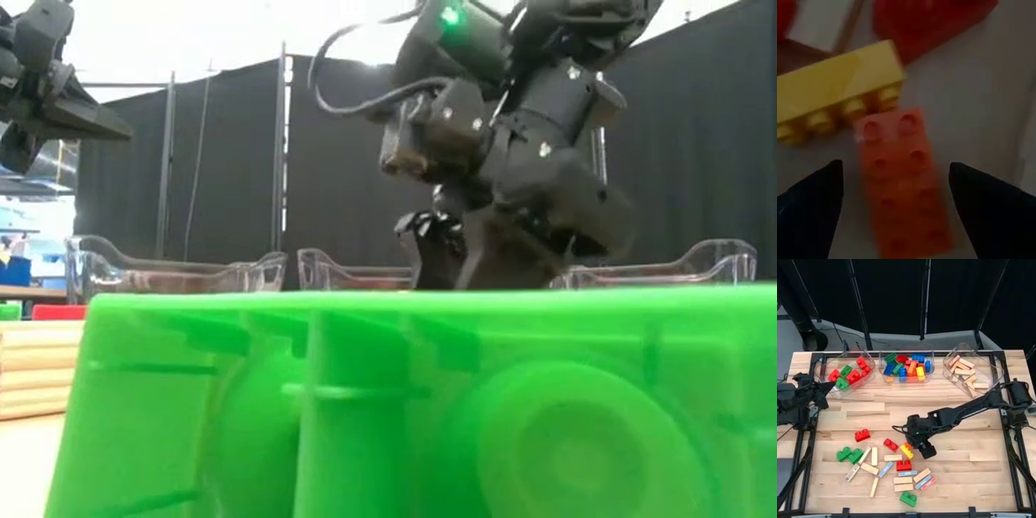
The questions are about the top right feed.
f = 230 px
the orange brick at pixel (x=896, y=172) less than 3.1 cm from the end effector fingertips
Yes.
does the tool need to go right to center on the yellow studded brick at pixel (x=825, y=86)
No.
